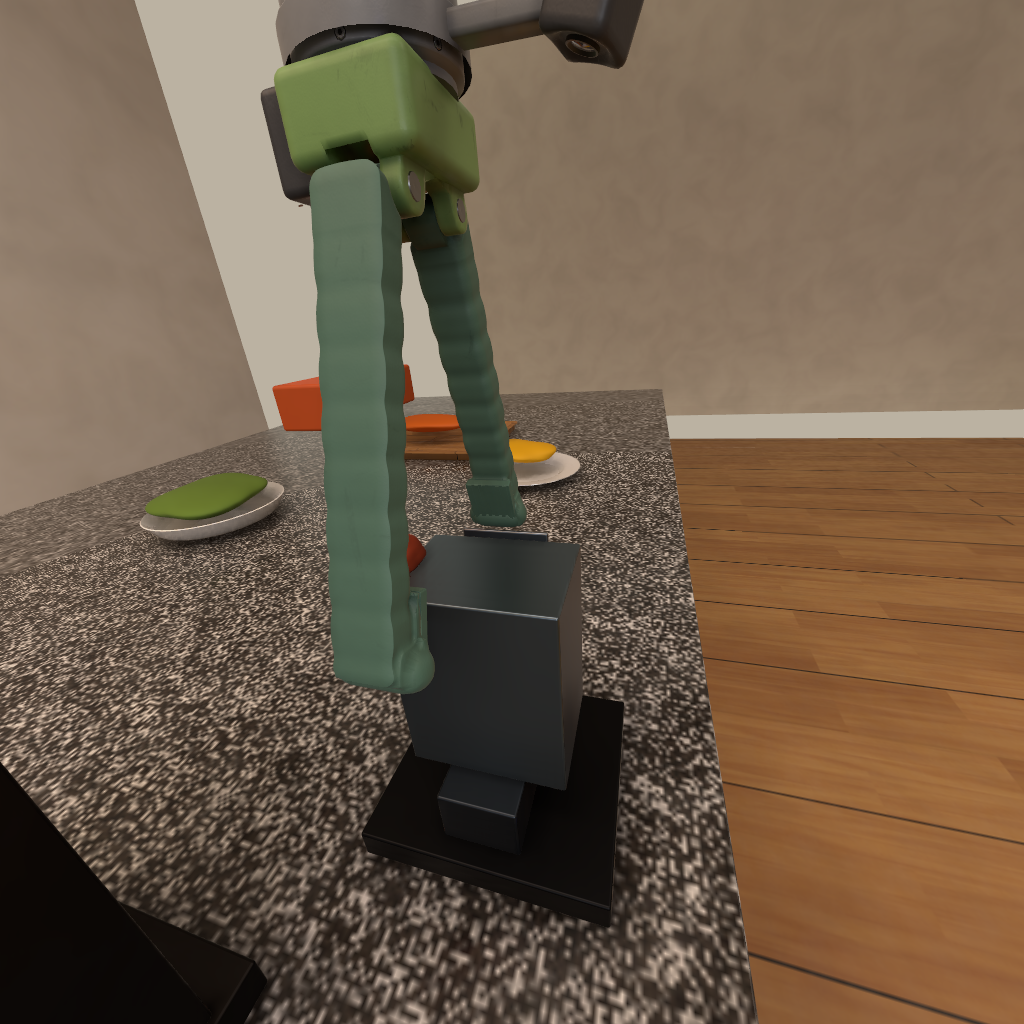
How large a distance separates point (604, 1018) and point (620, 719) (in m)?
0.191

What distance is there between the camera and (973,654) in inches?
64.28

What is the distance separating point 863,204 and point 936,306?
1.293 meters

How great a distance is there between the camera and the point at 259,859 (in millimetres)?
344

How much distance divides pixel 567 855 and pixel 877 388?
6.304 metres

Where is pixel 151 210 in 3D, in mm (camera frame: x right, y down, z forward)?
(-1813, -1517, 2159)

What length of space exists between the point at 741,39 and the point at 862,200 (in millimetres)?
1893

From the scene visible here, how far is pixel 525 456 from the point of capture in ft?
3.437

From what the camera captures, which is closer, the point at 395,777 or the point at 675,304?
the point at 395,777

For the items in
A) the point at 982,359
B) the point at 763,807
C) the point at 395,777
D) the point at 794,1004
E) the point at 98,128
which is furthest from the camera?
the point at 982,359

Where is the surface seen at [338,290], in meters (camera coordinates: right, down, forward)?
(-0.062, -0.080, 0.154)

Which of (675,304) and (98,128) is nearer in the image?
(98,128)

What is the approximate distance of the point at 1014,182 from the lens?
391.2 centimetres

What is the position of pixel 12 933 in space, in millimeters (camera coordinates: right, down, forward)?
(-190, 160, 163)

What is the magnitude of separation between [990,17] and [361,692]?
6741mm

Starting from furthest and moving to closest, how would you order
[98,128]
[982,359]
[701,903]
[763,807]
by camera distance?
[982,359]
[98,128]
[763,807]
[701,903]

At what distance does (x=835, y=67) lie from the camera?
3.926 m

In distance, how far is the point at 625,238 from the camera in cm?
490.6

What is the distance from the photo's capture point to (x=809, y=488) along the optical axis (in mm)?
3141

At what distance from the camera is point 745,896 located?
3.364 feet

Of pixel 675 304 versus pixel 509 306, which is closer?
pixel 675 304

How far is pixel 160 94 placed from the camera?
2.174 m

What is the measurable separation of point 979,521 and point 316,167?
3.686 m
